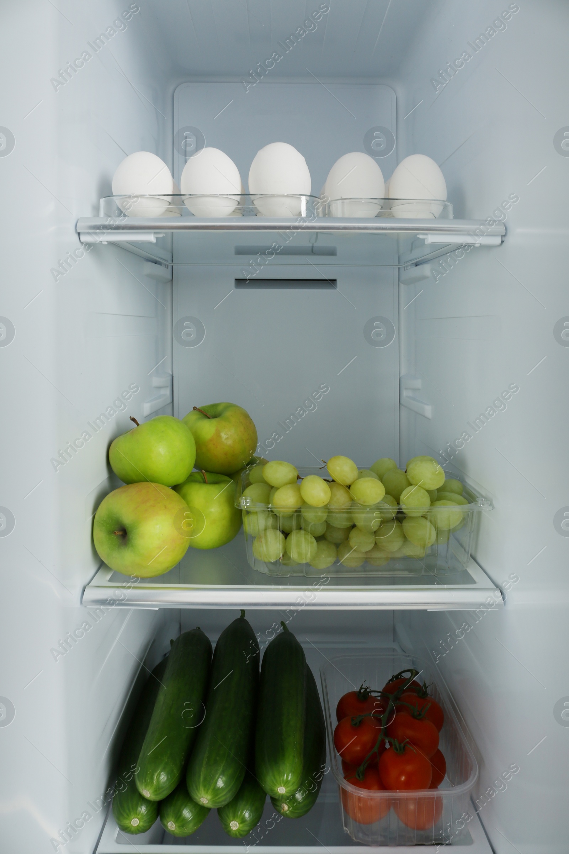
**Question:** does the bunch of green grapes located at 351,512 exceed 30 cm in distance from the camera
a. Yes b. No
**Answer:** a.

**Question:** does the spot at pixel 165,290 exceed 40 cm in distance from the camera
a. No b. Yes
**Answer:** b.

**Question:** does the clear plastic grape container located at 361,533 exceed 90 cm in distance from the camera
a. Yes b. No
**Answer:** b.

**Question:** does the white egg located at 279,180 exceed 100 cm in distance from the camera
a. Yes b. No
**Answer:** b.

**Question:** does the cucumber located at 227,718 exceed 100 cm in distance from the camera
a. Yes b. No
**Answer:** b.

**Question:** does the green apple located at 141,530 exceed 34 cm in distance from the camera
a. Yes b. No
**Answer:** a.

